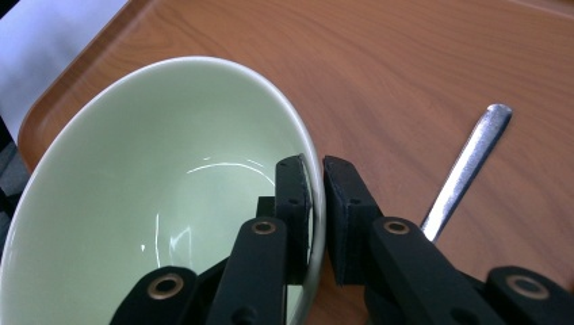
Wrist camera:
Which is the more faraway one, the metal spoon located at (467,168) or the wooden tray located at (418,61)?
The wooden tray, by depth.
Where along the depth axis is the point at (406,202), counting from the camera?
Roughly 128 mm from the viewpoint.
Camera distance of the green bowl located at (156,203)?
Somewhere near 170 mm.
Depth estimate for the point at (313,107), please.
Close to 160 mm.
